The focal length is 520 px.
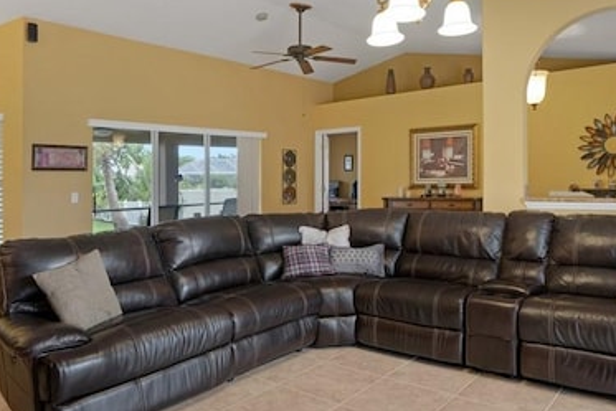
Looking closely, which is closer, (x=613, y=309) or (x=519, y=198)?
(x=613, y=309)

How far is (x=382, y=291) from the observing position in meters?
4.04

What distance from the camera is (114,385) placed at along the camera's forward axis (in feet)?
9.08

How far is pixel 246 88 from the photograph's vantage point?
739 centimetres

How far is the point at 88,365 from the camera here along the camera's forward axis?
8.62ft

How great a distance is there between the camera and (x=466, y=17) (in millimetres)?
2902

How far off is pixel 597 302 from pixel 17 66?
541 centimetres

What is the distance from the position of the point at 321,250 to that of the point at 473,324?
1487 millimetres

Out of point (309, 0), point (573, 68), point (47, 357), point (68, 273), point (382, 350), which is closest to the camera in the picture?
point (47, 357)

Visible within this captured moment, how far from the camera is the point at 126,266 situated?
3.54 metres

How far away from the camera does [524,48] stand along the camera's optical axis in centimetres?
439

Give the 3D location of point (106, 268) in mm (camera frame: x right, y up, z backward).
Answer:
(-1289, -394, -3407)

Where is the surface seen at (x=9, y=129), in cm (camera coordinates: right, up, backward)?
(-302, 78, -531)

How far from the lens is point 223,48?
22.0 feet

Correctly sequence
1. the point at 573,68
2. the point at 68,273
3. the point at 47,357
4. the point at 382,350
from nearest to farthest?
the point at 47,357
the point at 68,273
the point at 382,350
the point at 573,68

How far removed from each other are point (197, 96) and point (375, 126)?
8.80ft

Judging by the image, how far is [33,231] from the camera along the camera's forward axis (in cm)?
535

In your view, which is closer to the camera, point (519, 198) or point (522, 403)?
point (522, 403)

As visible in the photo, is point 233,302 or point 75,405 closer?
point 75,405

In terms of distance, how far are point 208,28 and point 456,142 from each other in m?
3.55

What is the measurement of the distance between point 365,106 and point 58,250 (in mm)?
5526

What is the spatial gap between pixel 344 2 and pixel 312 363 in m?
3.61

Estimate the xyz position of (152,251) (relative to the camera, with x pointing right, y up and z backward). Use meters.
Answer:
(-1.10, -0.32, -3.76)
